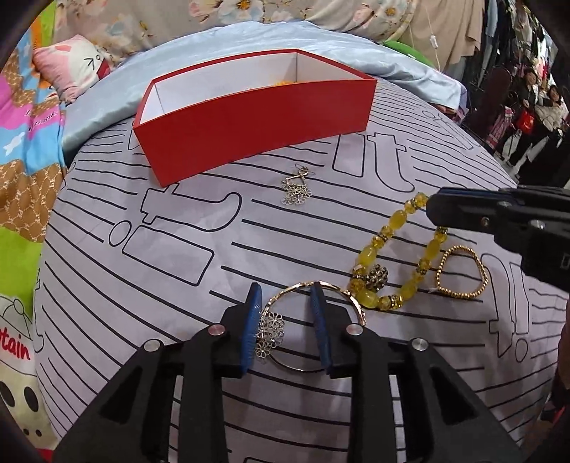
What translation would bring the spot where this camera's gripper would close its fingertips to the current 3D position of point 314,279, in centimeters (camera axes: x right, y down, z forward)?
(1.8, -0.5, 0.2)

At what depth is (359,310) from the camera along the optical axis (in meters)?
0.119

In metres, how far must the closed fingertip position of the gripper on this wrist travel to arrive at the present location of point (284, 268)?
0.013

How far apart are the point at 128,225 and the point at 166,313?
0.291 feet

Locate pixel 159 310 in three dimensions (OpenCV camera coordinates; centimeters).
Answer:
(-8.1, 5.1, 11.7)

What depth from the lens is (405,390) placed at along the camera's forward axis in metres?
0.054

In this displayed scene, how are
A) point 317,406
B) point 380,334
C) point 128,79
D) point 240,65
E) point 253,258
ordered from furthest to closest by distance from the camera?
point 128,79 → point 240,65 → point 253,258 → point 380,334 → point 317,406

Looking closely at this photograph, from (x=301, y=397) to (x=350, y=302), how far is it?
0.063 meters

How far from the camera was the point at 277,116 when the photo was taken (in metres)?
0.169

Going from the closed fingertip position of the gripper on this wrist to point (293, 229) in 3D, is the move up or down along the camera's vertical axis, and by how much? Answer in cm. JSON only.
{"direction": "up", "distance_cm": 3.6}

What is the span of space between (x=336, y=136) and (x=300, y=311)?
0.180 m

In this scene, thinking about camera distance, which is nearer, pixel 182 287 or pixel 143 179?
pixel 182 287

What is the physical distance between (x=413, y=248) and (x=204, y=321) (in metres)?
0.152

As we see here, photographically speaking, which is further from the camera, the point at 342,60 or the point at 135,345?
the point at 342,60

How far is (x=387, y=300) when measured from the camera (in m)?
0.121

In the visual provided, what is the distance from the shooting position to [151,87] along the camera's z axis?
19.9cm

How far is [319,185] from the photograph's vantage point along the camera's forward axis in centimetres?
17.4

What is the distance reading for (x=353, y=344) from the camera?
2.77 inches

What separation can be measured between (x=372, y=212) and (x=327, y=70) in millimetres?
212

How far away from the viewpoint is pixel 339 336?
0.250ft

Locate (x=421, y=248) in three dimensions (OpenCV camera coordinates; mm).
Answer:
(104, 13, 144)

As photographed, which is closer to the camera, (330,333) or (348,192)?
(330,333)

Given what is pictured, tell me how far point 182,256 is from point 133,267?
42 mm

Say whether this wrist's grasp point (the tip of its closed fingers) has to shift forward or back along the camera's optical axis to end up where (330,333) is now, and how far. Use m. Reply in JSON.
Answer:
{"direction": "back", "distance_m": 0.053}

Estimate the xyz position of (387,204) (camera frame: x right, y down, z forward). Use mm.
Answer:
(83, -22, 165)

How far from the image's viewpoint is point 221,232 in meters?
0.149

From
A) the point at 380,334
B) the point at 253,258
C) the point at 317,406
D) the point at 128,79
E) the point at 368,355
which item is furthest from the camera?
the point at 128,79
